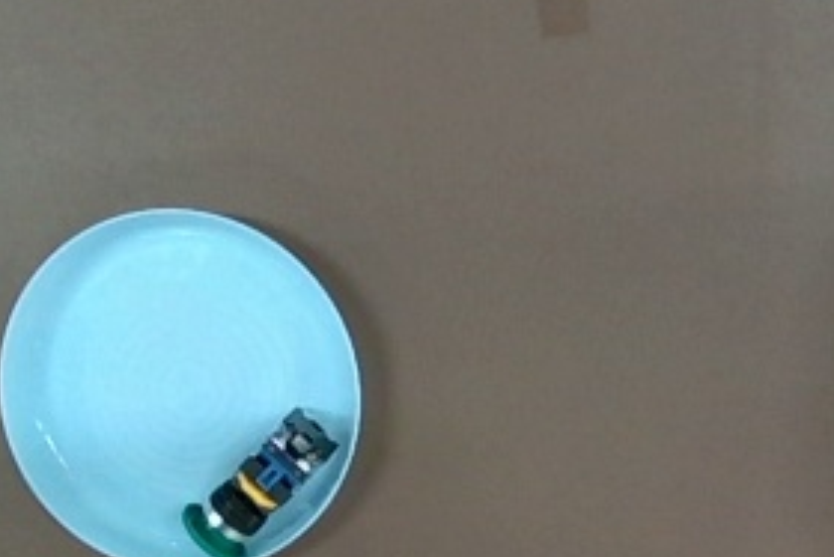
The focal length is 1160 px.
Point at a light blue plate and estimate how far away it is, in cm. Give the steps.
Pixel: (162, 341)
Edge pixels: (1, 391), (358, 391)
Apparent size = 358 - 1 = 357 px
Real size ~ 18.5 cm
Depth = focal length * real size / apparent size = 1160 * 18.5 / 357 = 60.1 cm
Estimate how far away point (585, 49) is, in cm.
55.5
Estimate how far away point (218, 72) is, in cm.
56.9
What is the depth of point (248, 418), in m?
0.592
